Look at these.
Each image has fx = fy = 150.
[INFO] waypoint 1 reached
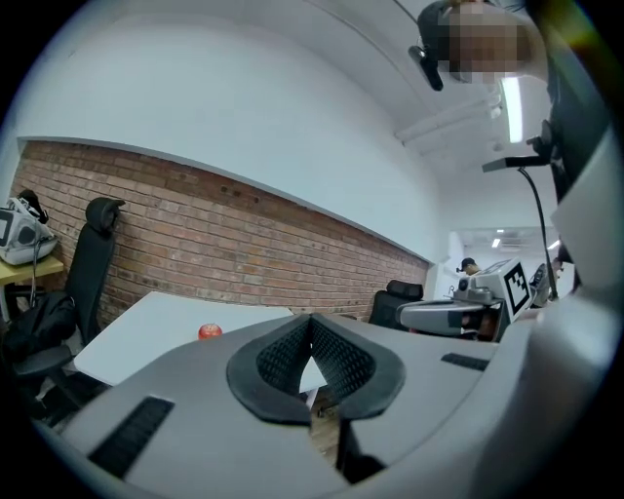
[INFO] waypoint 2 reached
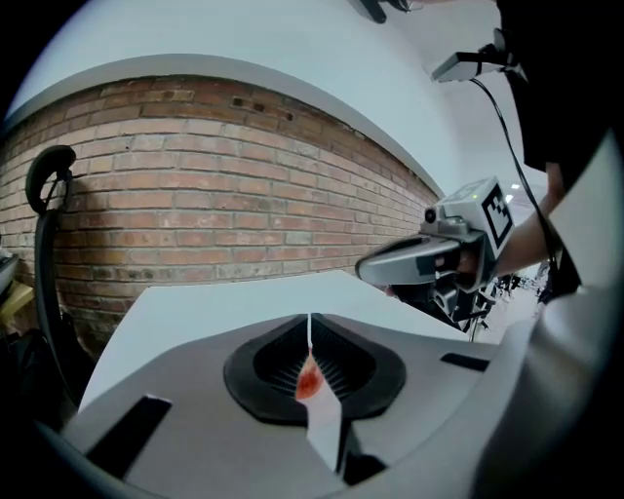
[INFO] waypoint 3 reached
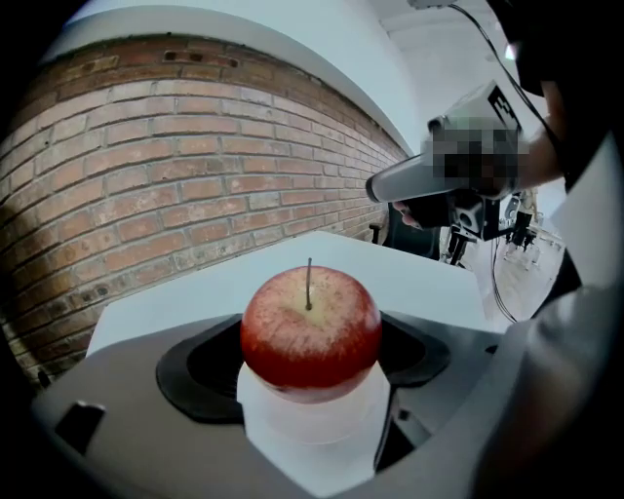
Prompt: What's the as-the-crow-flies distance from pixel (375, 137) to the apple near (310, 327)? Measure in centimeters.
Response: Looks like 127.0 centimetres.

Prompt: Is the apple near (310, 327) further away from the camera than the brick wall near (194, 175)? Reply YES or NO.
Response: NO

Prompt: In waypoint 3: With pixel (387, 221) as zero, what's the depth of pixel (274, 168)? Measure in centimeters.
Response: That's about -95.1 centimetres.

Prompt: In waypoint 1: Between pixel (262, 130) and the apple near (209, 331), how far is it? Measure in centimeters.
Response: Straight line: 94.1 centimetres.

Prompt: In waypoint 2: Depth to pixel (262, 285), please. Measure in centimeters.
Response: 48.7 centimetres from the camera.

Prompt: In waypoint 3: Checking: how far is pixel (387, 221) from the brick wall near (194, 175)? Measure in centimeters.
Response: That's roughly 153.6 centimetres.

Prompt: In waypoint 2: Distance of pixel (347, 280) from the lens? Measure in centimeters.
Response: That's 60.3 centimetres.

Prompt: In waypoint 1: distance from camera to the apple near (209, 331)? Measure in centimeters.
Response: The depth is 35.0 centimetres.

